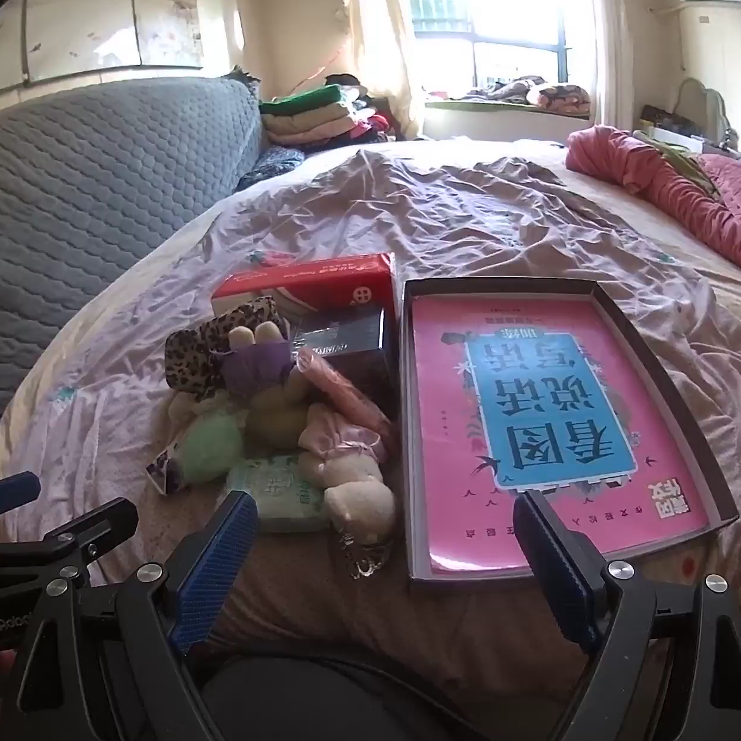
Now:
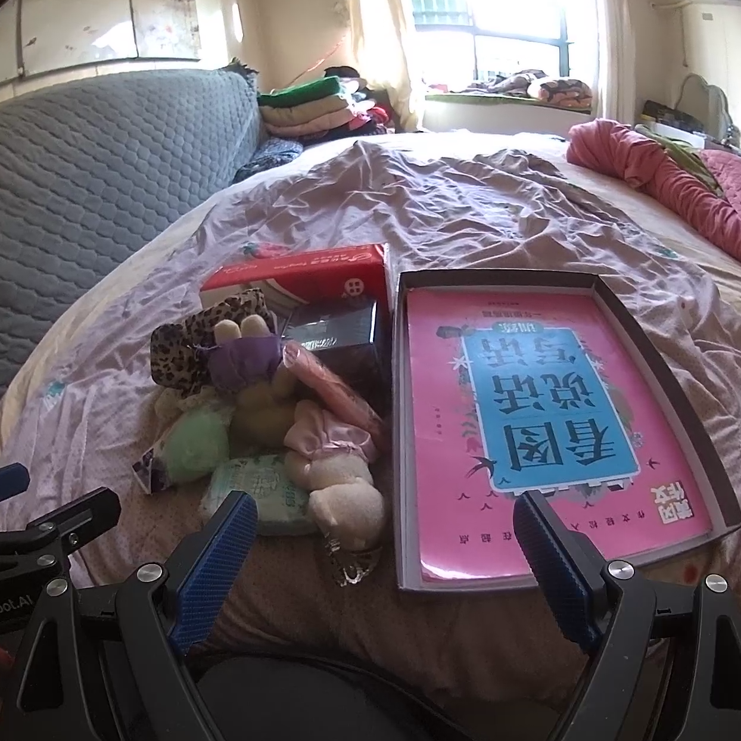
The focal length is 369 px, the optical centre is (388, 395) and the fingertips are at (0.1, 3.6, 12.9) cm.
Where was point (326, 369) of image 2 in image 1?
[338, 373]
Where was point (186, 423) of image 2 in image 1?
[200, 426]
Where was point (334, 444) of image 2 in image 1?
[346, 444]
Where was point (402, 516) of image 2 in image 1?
[412, 512]
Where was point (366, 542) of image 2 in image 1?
[378, 537]
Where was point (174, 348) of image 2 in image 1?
[189, 353]
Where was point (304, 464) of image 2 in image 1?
[317, 464]
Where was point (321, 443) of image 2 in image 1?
[334, 443]
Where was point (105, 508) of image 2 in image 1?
[123, 519]
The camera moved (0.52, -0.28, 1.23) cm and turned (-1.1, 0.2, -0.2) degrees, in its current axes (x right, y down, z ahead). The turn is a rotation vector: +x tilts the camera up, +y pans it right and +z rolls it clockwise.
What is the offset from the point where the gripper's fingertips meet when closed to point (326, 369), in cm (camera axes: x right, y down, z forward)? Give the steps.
In image 1: (338, 373)
Lens distortion: small
Corrected for the turn = (338, 373) rotated by (1.1, -0.2, 0.2) degrees = (337, 366)
Parallax in x = 337 - 326 = 11 px
Pixels from centre = 337 - 388 = -51 px
Depth = (focal length × move right - pixels from centre × move ahead) / parallax = (369 × 0.52 - (-51) × 1.23) / 11 = (191.88 - (-62.73)) / 11 = 254.61 / 11 = 23.1 cm
Right of the camera = (x - centre x) × depth / focal length = (326 - 388) × 23.1 / 369 = -3.9 cm
Down from the camera = (y - centre y) × depth / focal length = (369 - 395) × 23.1 / 369 = -1.6 cm
Offset = (right, down, depth) - fingertips = (-3.9, -1.6, 23.1) - (0.1, 3.6, 12.9) = (-4.0, -5.2, 10.2) cm
Would closing now pinch that exact spot? no
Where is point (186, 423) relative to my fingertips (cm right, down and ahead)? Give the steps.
In image 1: (200, 426)
Lens distortion: too large to triangulate
Estimated depth ≈ 23.6 cm
Right of the camera ≈ -14.5 cm
Down from the camera ≈ 2.0 cm
Offset = (right, down, depth) - fingertips = (-14.5, 2.0, 23.6) - (0.1, 3.6, 12.9) = (-14.6, -1.6, 10.7) cm
Would closing now pinch that exact spot? no
